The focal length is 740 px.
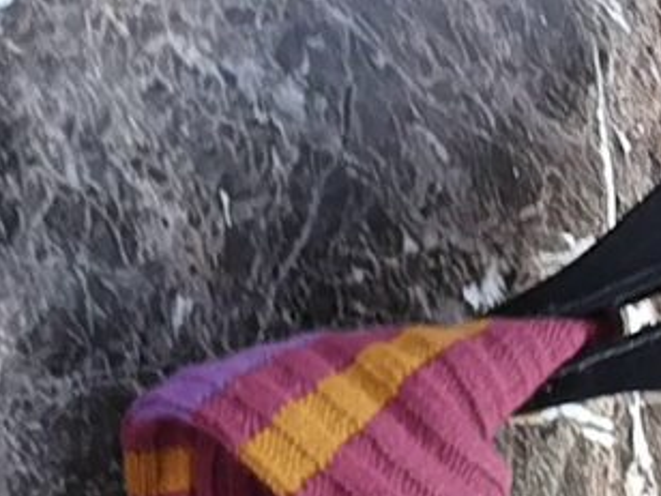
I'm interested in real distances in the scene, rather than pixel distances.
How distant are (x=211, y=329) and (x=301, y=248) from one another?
34 millimetres

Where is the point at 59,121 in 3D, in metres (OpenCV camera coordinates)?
(-0.063, -0.028, 0.161)

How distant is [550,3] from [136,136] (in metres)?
0.201

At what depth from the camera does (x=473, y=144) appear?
233 mm

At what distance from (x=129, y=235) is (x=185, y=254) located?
14 mm

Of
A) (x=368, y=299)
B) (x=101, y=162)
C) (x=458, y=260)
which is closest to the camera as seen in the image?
(x=101, y=162)

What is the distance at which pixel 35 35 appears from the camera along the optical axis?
0.164 meters

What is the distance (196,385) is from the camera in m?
0.123

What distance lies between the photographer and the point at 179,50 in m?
0.185

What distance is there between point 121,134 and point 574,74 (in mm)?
191

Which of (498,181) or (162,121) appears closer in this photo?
(162,121)

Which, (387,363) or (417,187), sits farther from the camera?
(417,187)

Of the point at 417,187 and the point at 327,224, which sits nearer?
the point at 327,224

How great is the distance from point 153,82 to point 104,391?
0.253 ft

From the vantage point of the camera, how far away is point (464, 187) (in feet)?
0.736

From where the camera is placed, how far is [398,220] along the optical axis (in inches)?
8.07

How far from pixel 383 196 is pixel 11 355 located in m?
0.110

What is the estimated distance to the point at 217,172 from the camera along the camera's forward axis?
17.9 centimetres

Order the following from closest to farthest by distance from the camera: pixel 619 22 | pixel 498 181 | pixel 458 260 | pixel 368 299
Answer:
pixel 368 299, pixel 458 260, pixel 498 181, pixel 619 22

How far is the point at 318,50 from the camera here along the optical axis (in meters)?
0.211

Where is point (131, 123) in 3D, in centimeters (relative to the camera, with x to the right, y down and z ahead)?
(-4.8, -2.9, 17.1)

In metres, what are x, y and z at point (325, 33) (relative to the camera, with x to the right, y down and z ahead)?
(-0.002, -0.064, 0.215)

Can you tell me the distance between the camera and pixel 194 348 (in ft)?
0.529
